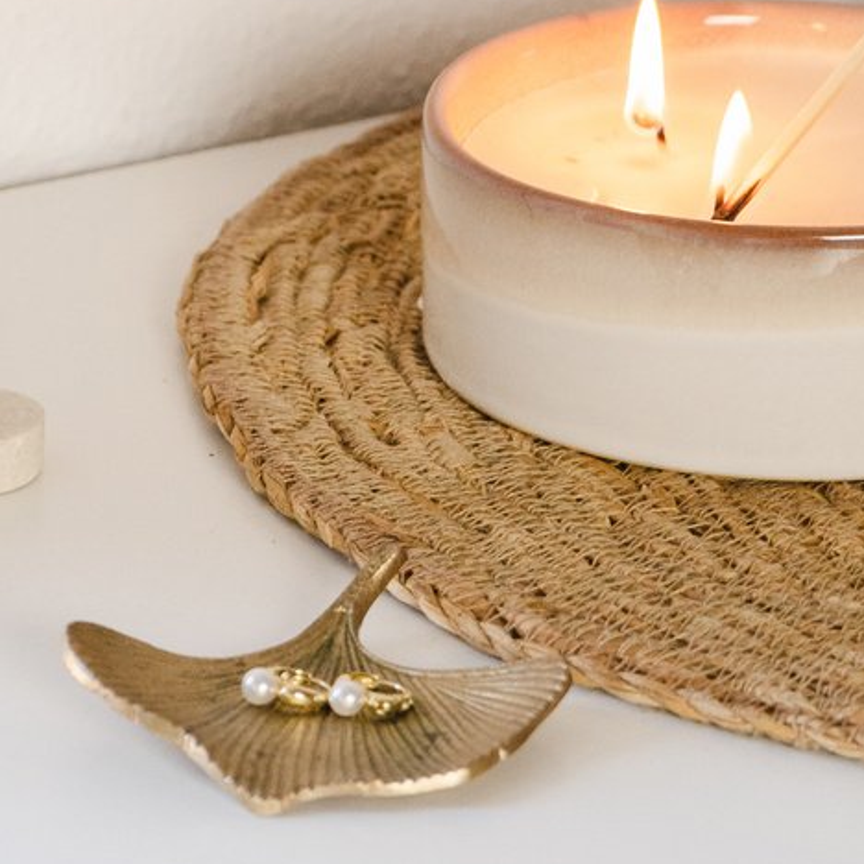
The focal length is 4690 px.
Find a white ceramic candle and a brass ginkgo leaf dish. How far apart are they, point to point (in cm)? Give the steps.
White ceramic candle: at (811, 261), depth ≈ 103.3 cm
Brass ginkgo leaf dish: at (322, 706), depth ≈ 95.1 cm
Offset in the image plane ≈ 13.2 cm
Depth offset = 103.3 - 95.1 = 8.2 cm
Total distance = √(offset in the image plane² + depth offset²) = √(13.2² + 8.2²) = 15.5 cm
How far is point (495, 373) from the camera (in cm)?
107.7
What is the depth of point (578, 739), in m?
0.962
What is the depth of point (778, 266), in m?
1.035
